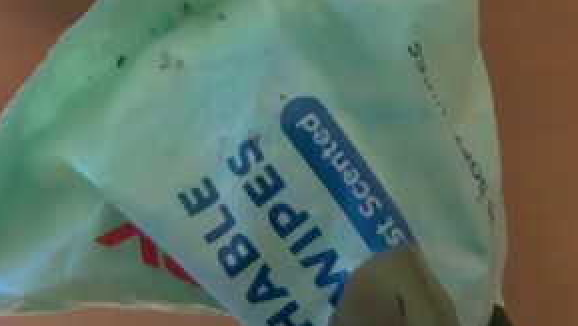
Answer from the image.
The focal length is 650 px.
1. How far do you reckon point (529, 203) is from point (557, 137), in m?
0.03 meters
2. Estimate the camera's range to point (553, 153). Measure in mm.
232 millimeters
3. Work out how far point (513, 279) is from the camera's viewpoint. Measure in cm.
23 centimeters
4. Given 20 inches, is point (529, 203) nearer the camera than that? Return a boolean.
True
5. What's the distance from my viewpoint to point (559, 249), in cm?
23 centimeters
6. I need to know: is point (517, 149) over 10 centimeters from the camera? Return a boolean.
True
